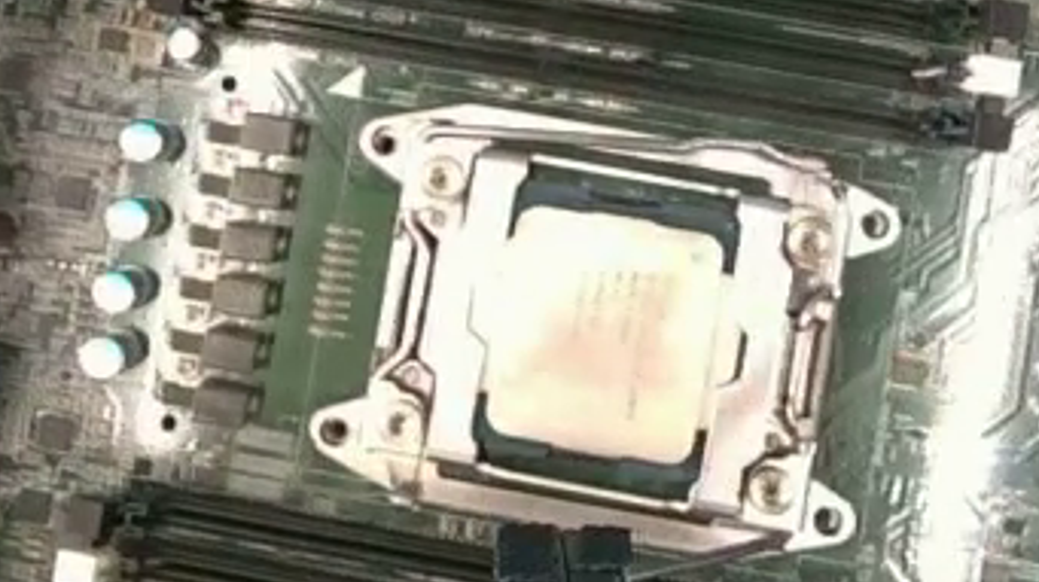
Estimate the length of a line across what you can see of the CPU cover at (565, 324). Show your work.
True size ≈ 8.2 cm
Opposite edges: (386, 297), (826, 364)
Size in the image = √((826 − 386)² + (364 − 297)²) = 445 px
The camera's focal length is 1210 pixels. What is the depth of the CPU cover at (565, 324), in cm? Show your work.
Depth = focal length × true size / size in the image = 1210 × 8.2 / 445 = 22.3 cm
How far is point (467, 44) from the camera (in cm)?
23.2
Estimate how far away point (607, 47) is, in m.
0.23
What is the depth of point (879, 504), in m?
0.23
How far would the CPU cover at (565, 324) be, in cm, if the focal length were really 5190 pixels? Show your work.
Depth = focal length × true size / size in the image = 5190 × 8.2 / 445 = 95.6 cm
